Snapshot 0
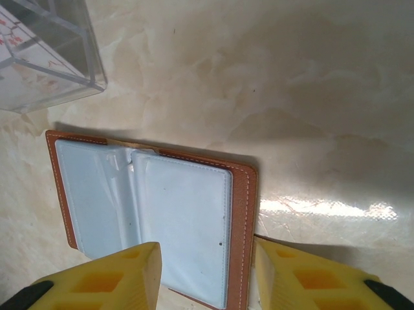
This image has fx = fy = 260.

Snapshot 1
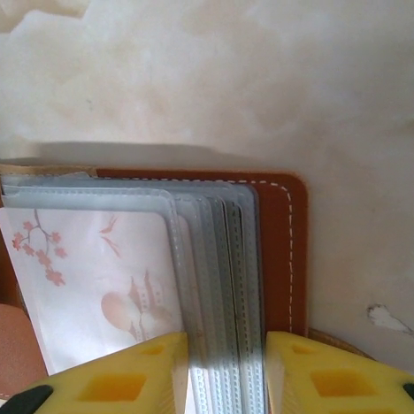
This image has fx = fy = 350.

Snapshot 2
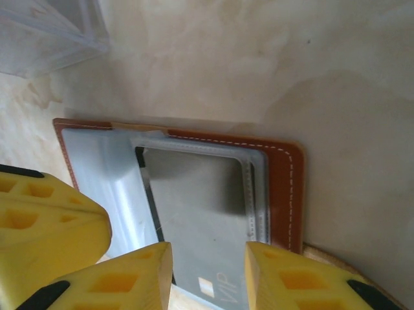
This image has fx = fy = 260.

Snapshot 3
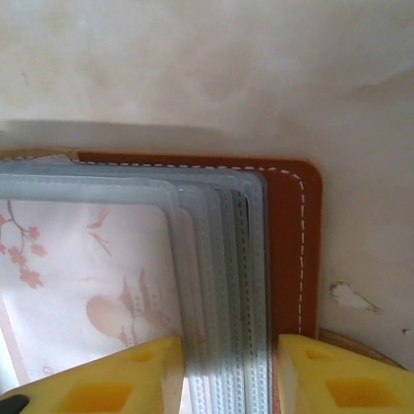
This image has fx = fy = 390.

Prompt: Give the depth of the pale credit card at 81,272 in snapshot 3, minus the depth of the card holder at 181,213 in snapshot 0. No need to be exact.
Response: -2in

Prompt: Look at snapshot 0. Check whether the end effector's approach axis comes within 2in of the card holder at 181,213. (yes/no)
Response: yes

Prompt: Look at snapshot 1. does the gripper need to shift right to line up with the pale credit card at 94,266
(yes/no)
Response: no

